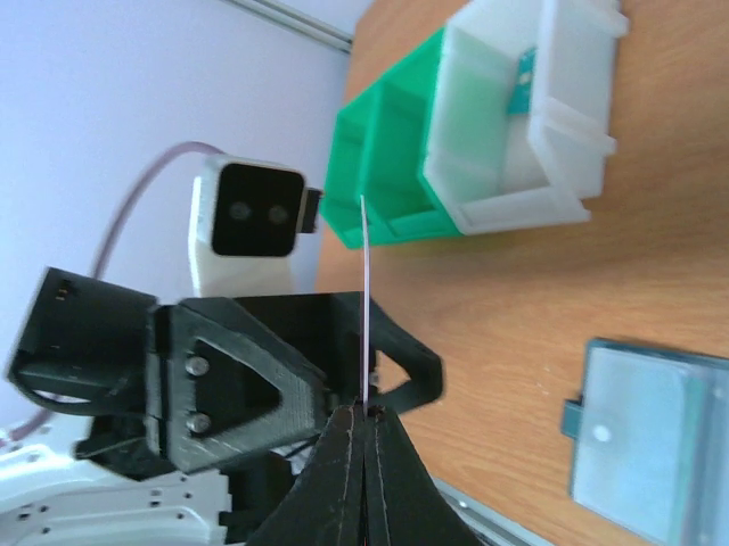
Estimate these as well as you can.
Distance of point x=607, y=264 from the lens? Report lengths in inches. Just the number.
11.6
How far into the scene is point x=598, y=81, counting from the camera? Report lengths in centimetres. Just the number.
30.3
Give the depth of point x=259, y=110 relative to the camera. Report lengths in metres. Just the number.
0.829
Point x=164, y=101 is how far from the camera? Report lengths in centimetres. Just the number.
75.5
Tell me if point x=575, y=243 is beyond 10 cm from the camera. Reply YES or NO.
YES
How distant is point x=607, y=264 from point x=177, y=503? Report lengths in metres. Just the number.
0.422
